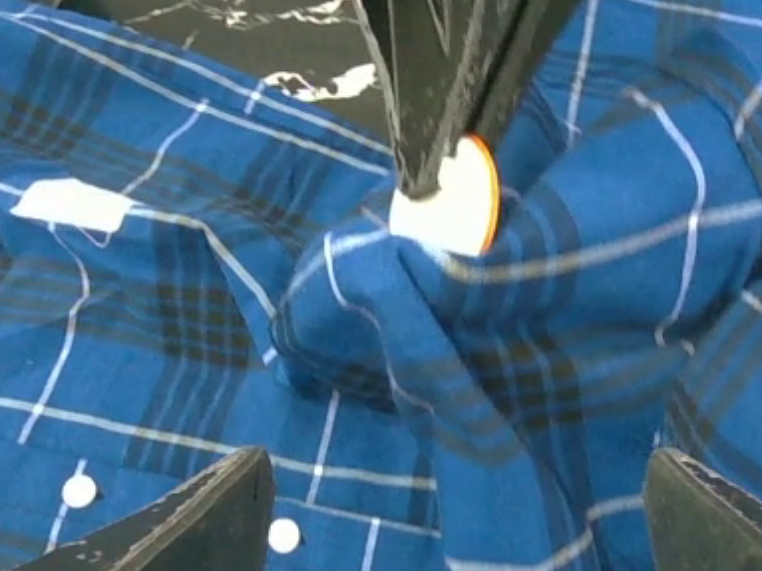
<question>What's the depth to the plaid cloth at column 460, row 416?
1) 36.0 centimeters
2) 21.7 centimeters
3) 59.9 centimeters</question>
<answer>2)</answer>
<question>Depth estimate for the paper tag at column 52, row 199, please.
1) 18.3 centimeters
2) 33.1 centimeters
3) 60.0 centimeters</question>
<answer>2)</answer>
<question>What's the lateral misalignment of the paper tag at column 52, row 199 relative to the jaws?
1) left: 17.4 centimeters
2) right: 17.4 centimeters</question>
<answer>1)</answer>
